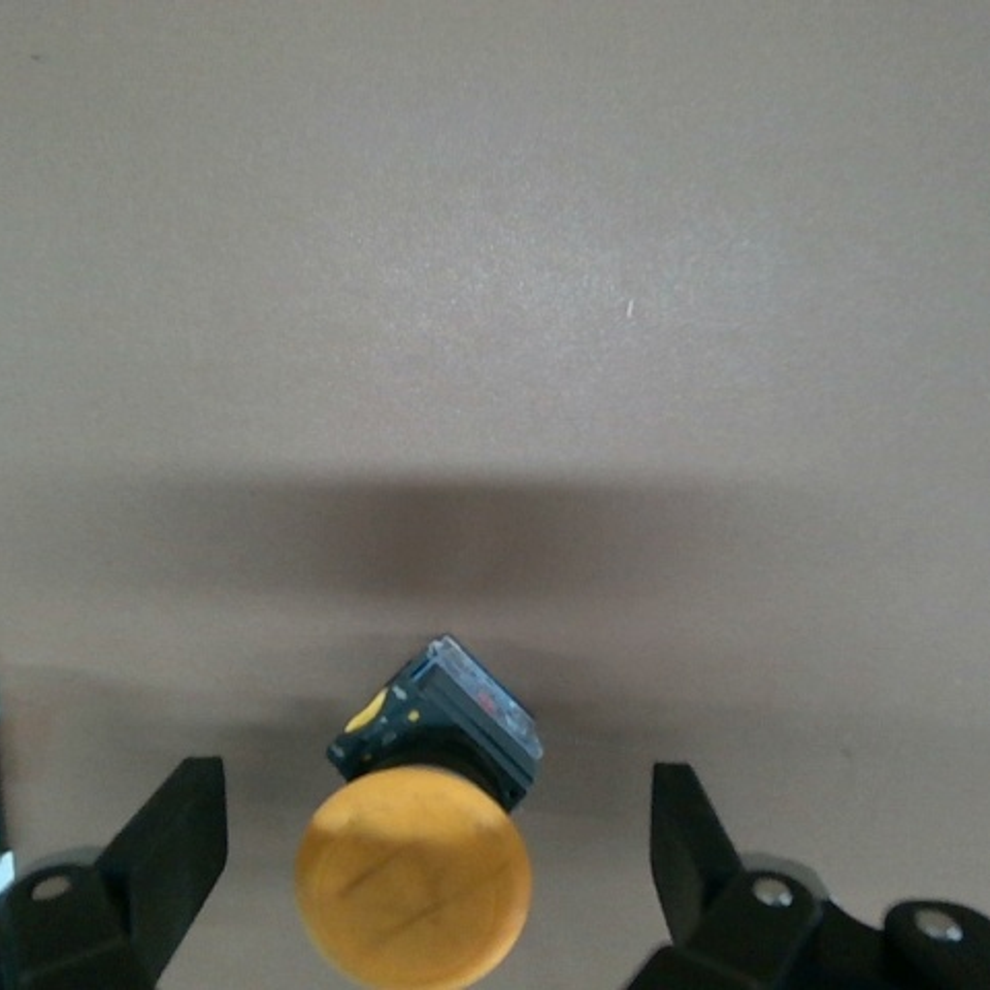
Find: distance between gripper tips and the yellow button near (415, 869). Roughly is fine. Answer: 4 centimetres
